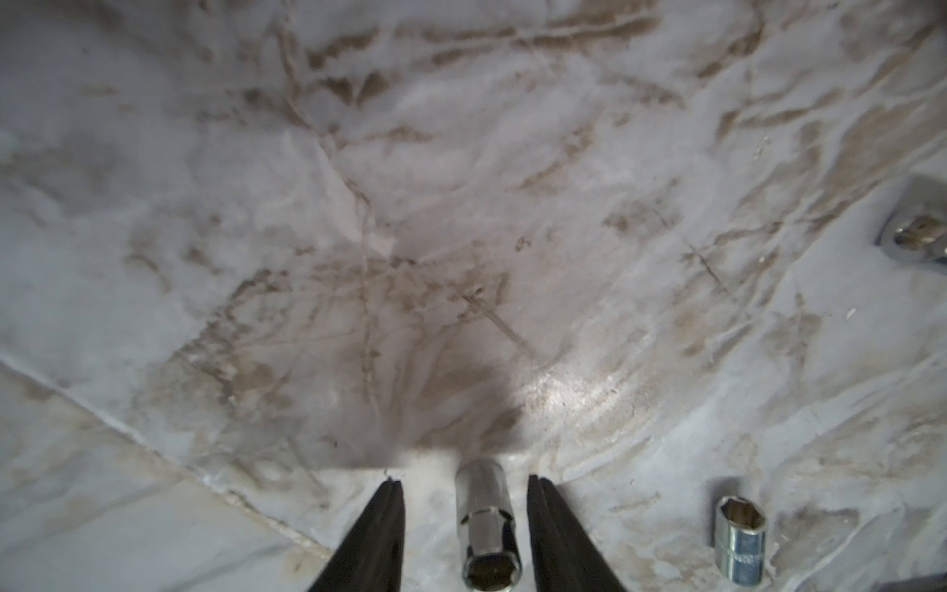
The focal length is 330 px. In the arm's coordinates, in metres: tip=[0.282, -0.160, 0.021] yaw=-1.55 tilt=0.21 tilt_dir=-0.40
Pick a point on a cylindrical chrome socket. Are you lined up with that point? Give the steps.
Cylindrical chrome socket: at (487, 524)
Going straight down, the gripper lands at: (468, 496)
Offset right in the picture ≈ 0.004 m
Offset up in the picture ≈ 0.000 m
Picture right, in the arm's axes = (cos(yaw), sin(yaw)) = (cos(-1.55), sin(-1.55)) = (0.021, -1.000)
Picture up, in the arm's axes = (-sin(yaw), cos(yaw)) = (1.000, 0.021)
Move = offset right · picture right + offset up · picture up = 0.004 · (0.021, -1.000) + 0.000 · (1.000, 0.021) = (0.000, -0.004) m
Goal = tip + move = (0.282, -0.160) + (0.000, -0.004) = (0.282, -0.164) m
Distance to move = √(0.000² + (-0.004)²) = 0.004 m
Lined up (within 0.02 m)? 0.004 < 0.02, so yes
